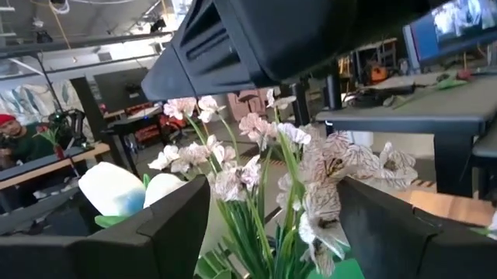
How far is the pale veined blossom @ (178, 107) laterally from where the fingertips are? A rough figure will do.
Left by 3 in

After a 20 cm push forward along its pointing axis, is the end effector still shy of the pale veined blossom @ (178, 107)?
No

